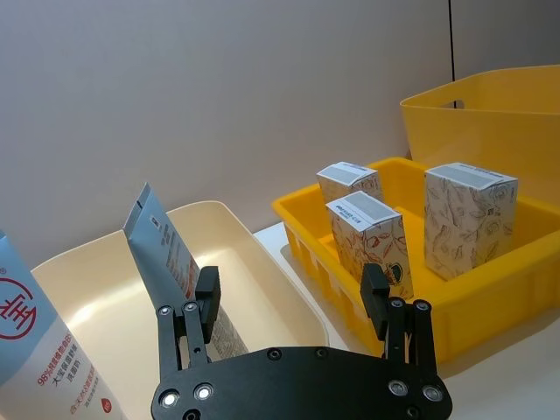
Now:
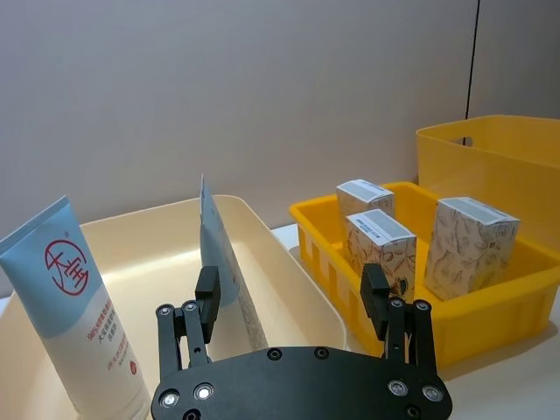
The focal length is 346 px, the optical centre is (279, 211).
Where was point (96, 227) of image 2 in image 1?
[75, 255]
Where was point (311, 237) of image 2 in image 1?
[297, 234]
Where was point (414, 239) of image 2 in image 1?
[399, 218]
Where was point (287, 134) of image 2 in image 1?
[261, 126]
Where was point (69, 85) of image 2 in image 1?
[19, 110]
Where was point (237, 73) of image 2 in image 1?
[196, 71]
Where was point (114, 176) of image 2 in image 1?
[85, 198]
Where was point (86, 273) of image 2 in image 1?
[33, 310]
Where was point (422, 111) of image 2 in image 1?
[404, 80]
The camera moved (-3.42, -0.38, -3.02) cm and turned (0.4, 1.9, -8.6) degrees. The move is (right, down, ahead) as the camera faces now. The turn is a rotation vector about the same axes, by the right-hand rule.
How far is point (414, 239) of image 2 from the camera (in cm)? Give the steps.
Same point in image 1: (399, 218)
Lens distortion: small
Corrected for the turn = (399, 218) rotated by (-0.4, -1.9, 8.6) degrees = (384, 237)
Shift in x = 384 − 414 = -30 px
Pixels from centre = 384 − 279 = 105 px
Depth = (focal length × move right − pixels from centre × move ahead) / shift = (346 × (-3.42) − 105 × (-3.02)) / (-30) = (-1183.32 − (-317.1)) / (-30) = -866.22 / (-30) = 28.9 cm
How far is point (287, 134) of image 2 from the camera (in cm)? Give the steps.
Same point in image 1: (261, 126)
Lens distortion: small
Corrected for the turn = (261, 126) rotated by (-0.4, -1.9, 8.6) degrees = (262, 126)
Shift in x = 262 − 287 = -25 px
Pixels from centre = 262 − 279 = -17 px
Depth = (focal length × move right − pixels from centre × move ahead) / shift = (346 × (-3.42) − (-17) × (-3.02)) / (-25) = (-1183.32 − 51.34) / (-25) = -1234.66 / (-25) = 49.4 cm
